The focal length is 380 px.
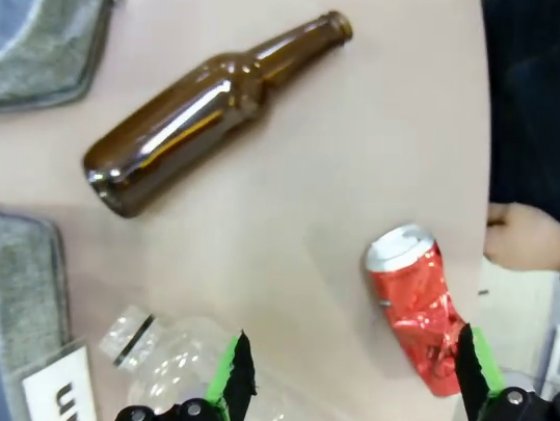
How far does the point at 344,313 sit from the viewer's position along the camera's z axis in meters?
0.269

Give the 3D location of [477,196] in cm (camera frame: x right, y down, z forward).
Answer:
(16.1, -1.3, 28.1)

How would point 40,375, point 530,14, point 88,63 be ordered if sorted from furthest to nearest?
point 530,14 → point 88,63 → point 40,375

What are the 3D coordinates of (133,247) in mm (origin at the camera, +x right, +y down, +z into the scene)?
(-102, 25, 250)

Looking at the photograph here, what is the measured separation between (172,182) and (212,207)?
3.8 centimetres

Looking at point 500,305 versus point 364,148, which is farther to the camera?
point 500,305

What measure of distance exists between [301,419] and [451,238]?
7.28 inches

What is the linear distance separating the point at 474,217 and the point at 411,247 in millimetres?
92

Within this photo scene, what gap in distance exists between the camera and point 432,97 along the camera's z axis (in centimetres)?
27.3

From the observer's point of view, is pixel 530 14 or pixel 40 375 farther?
pixel 530 14

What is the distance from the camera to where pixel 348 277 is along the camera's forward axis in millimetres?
269

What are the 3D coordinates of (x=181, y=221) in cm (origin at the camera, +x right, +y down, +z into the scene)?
(-6.8, 0.7, 25.4)

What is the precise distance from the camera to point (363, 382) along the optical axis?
272 mm

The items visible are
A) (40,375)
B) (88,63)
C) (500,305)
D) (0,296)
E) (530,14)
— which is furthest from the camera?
(500,305)

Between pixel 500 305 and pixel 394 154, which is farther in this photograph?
pixel 500 305

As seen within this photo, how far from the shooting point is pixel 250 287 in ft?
0.855

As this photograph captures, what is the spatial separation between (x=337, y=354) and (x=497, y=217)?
0.667ft

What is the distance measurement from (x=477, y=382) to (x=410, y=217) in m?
0.187

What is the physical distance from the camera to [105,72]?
24.3 centimetres

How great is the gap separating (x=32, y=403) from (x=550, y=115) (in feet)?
1.465

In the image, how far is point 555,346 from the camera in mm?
1241

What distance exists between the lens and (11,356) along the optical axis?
0.166 metres

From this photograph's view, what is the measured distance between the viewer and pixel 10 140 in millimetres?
235
